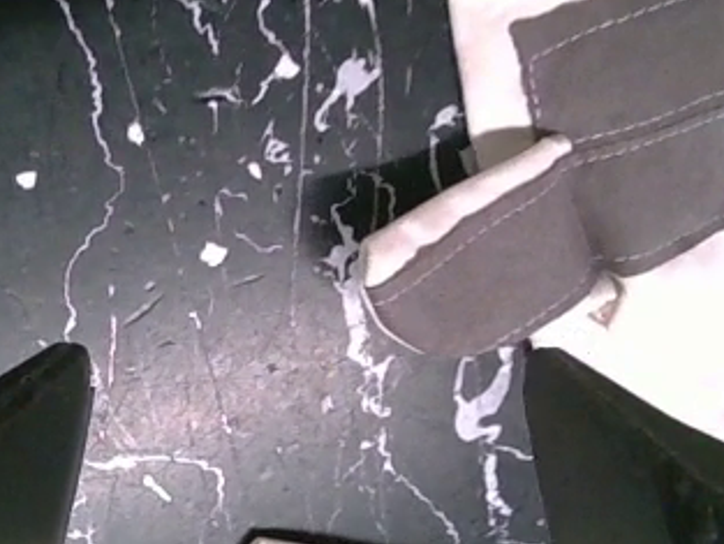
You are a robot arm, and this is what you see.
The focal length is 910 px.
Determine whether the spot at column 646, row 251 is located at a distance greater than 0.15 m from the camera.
Yes.

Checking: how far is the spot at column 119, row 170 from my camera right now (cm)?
Roughly 20.9 cm.

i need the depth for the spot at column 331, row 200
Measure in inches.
Roughly 9.3 in.

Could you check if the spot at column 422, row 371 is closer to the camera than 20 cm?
No.

